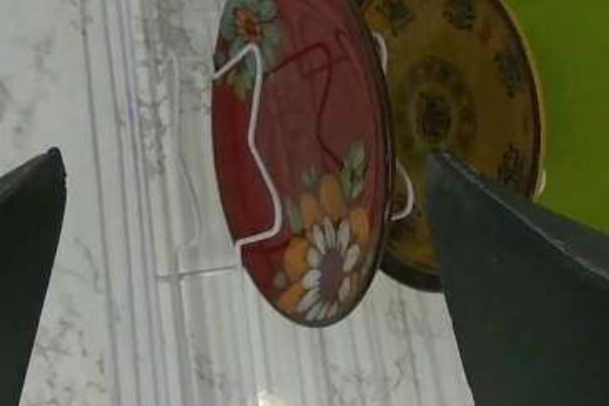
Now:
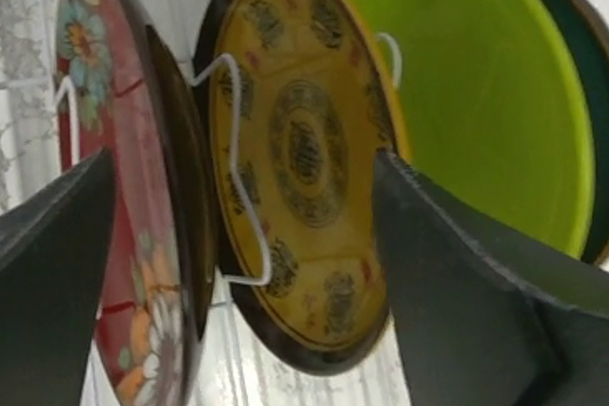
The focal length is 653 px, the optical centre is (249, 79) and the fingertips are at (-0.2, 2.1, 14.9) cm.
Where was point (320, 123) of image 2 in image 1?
[449, 90]
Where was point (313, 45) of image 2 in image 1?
[445, 28]
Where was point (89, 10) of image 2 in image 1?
out of view
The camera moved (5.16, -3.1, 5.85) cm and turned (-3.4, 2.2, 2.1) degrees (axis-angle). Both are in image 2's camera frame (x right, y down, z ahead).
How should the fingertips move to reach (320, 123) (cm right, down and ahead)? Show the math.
In image 1: (449, 90)
Lens distortion: small
Without the rotation = (449, 90) rotated by (3.4, -2.2, -2.1) degrees = (422, 45)
Parallax in x = 422 − 320 = 102 px
Pixels from centre = 422 − 249 = 173 px
Depth = (focal length × move right − pixels from centre × move ahead) ÷ parallax = (653 × 5.16 − 173 × 5.85) ÷ 102 = (3369.48 − 1012.05) ÷ 102 = 2357.43 ÷ 102 = 23.1 cm
Right of the camera = (x − centre x) × depth ÷ focal length = (320 − 249) × 23.1 ÷ 653 = 2.5 cm
Down from the camera = (y − centre y) × depth ÷ focal length = (123 − 79) × 23.1 ÷ 653 = 1.6 cm
Offset = (right, down, depth) − fingertips = (2.5, 1.6, 23.1) − (-0.2, 2.1, 14.9) = (2.7, -0.5, 8.2) cm
Between the fingers? no
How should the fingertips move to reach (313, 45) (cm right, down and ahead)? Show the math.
In image 1: (445, 28)
Lens distortion: small
Without the rotation = (445, 28) rotated by (3.4, -2.2, -2.1) degrees = (416, -17)
Parallax in x = 416 − 313 = 103 px
Pixels from centre = 416 − 249 = 167 px
Depth = (focal length × move right − pixels from centre × move ahead) ÷ parallax = (653 × 5.16 − 167 × 5.85) ÷ 103 = (3369.48 − 976.95) ÷ 103 = 2392.53 ÷ 103 = 23.2 cm
Right of the camera = (x − centre x) × depth ÷ focal length = (313 − 249) × 23.2 ÷ 653 = 2.3 cm
Down from the camera = (y − centre y) × depth ÷ focal length = (45 − 79) × 23.2 ÷ 653 = -1.2 cm
Offset = (right, down, depth) − fingertips = (2.3, -1.2, 23.2) − (-0.2, 2.1, 14.9) = (2.5, -3.3, 8.3) cm
Between the fingers? no
